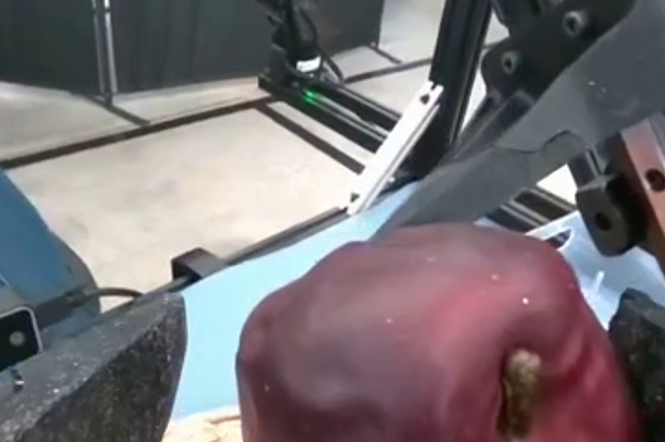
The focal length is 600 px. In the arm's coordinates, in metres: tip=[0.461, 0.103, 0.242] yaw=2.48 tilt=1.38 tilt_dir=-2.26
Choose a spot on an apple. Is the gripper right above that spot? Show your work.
Apple: pixel (424, 396)
Where the gripper would land: (390, 317)
Error right in the image ≈ 0.000 m
Error up in the image ≈ -0.031 m
Image right, in the arm's axes = (cos(yaw), sin(yaw)) = (cos(2.48), sin(2.48)) = (-0.789, 0.614)
Image up, in the arm's axes = (-sin(yaw), cos(yaw)) = (-0.614, -0.789)
Move = error right · image right + error up · image up = 0.000 · (-0.789, 0.614) + (-0.031) · (-0.614, -0.789) = (0.019, 0.024) m
Goal = tip + move = (0.461, 0.103) + (0.019, 0.024) = (0.480, 0.127) m
Distance to move = √(0.019² + 0.024²) = 0.031 m
Lined up (within 0.02 m)? 0.031 ≥ 0.02, so no
